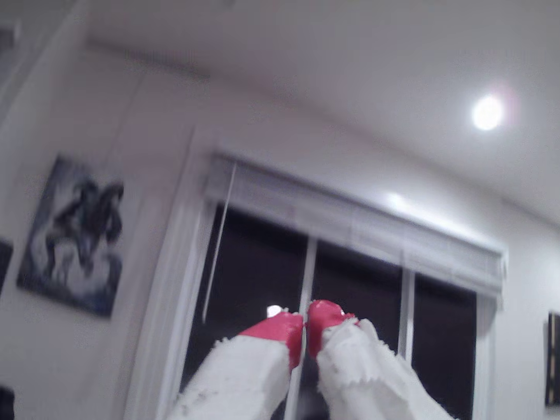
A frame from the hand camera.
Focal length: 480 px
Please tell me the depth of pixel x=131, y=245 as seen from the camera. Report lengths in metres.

1.68 m

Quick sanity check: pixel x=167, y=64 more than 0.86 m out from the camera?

Yes

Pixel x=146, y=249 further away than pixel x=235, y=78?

No

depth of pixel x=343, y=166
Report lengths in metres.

2.09 m

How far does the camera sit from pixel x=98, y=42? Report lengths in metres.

1.93 m

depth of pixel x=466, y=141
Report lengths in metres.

1.98 m

